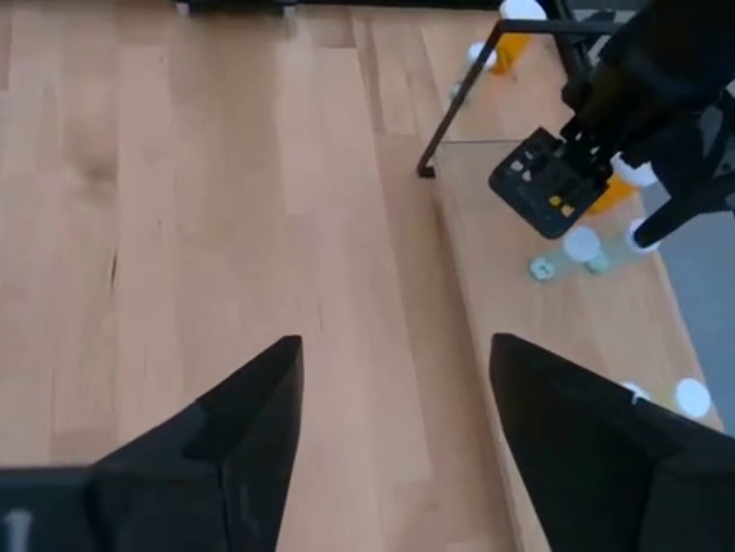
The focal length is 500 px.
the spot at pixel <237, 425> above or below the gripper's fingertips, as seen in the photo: below
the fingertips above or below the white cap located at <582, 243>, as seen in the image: below
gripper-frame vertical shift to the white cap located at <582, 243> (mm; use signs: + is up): -56
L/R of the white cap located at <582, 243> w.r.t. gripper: right
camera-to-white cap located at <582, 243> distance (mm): 367
